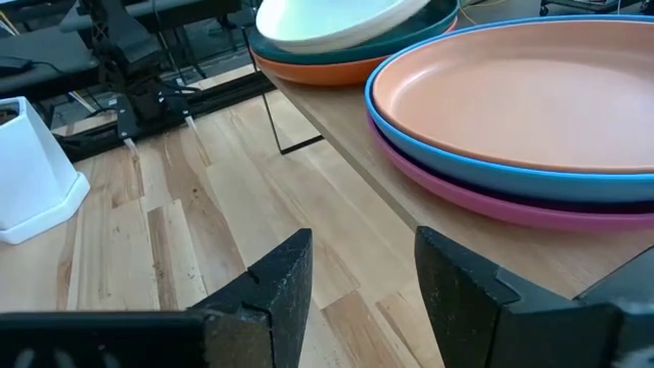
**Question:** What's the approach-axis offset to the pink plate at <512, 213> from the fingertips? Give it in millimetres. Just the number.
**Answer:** 23

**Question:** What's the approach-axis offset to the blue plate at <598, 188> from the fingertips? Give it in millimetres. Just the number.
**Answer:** 7

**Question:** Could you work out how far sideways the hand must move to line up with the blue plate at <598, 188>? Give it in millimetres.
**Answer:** right: 78

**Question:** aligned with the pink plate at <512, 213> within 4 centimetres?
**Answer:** No.

